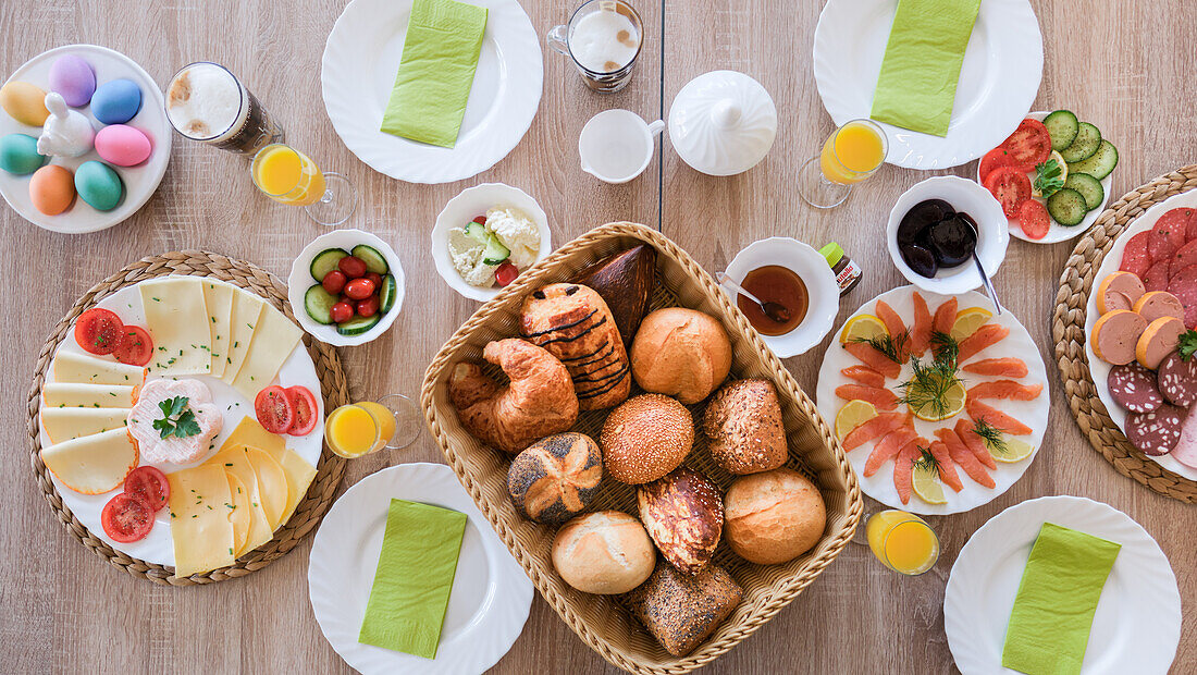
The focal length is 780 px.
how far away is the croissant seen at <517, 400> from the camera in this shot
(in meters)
Approx. 0.74 m
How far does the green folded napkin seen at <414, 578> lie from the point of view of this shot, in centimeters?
Approx. 88 cm
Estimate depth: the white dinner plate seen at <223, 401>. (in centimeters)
Approx. 89 cm
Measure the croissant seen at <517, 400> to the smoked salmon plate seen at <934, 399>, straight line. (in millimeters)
Approx. 461 mm
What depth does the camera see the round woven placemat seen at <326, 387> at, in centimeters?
Approx. 89 cm
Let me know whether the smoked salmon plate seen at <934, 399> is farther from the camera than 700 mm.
Yes
